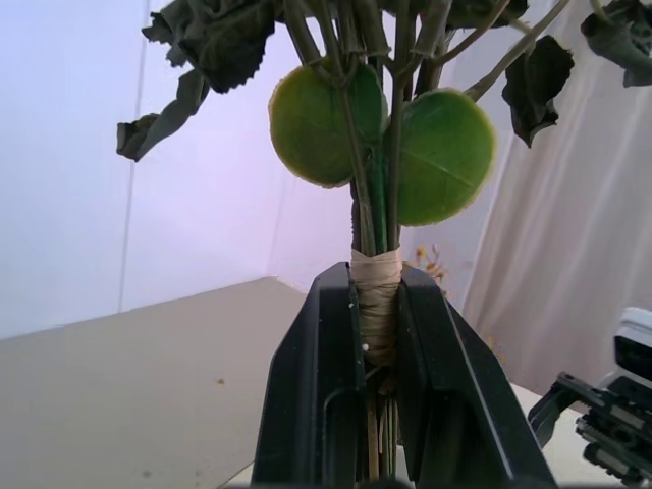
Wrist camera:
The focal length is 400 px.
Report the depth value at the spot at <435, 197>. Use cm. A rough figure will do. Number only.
8
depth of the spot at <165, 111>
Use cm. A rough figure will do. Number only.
10
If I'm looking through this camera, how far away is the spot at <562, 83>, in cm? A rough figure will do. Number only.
11
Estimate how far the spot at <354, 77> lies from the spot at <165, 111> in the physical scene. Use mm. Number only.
55
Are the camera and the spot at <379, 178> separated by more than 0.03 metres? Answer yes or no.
yes
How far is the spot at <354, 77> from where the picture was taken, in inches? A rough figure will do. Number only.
3
